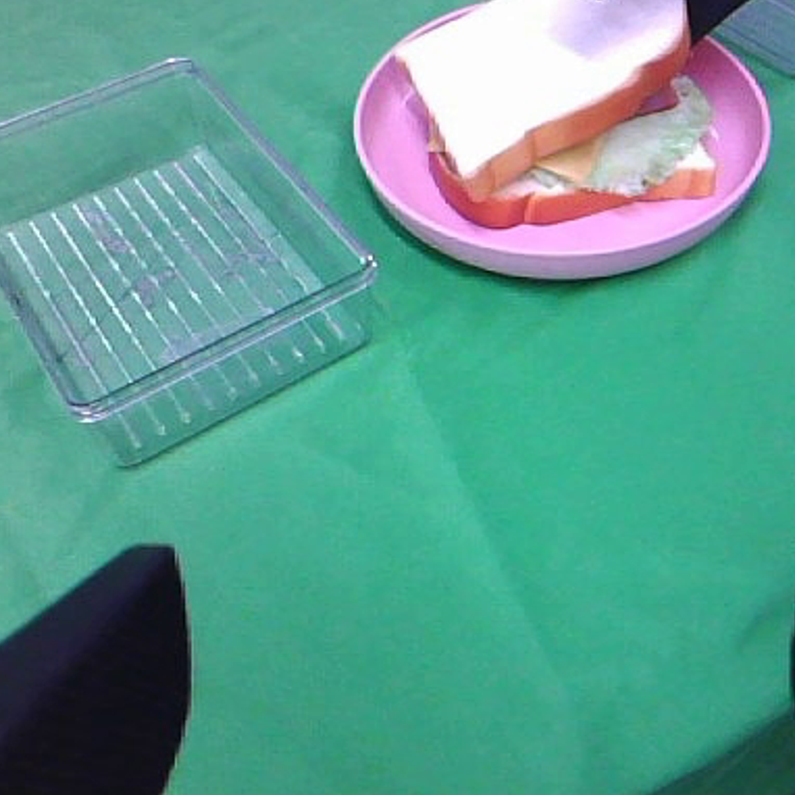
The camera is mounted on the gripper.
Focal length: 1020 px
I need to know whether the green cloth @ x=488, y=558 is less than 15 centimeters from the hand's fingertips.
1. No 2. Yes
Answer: 1. No
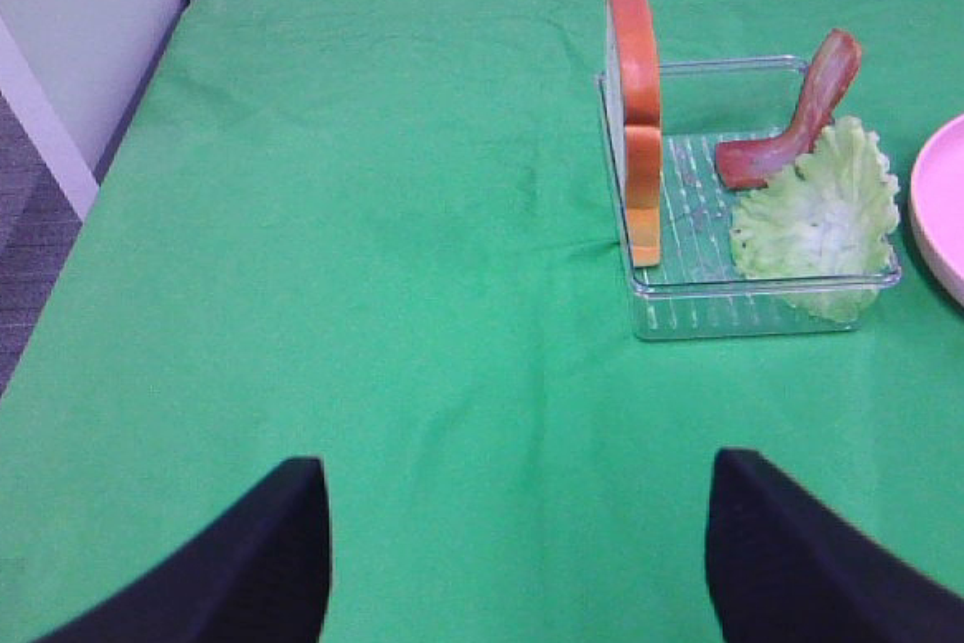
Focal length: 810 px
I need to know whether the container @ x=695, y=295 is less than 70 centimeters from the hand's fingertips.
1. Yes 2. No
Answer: 1. Yes
